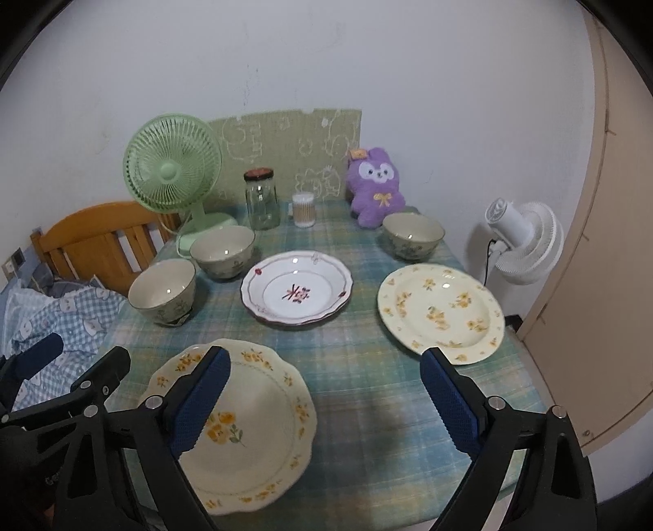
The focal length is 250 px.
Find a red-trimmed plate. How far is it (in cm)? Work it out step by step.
Location: (293, 288)
Edges: (242, 299), (351, 276)
Apparent size = sqrt((351 - 242)^2 + (299 - 276)^2) = 111 px
True size: about 17.4 cm
Depth = focal length * true size / apparent size = 250 * 17.4 / 111 = 39.2 cm
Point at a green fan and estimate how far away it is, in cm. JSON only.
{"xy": [173, 161], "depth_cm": 37.1}
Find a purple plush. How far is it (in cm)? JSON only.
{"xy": [372, 177], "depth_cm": 56.2}
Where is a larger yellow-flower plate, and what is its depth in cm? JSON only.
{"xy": [429, 305], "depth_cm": 38.0}
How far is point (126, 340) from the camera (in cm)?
32.7
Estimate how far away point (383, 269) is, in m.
0.467
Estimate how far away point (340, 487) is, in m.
0.190
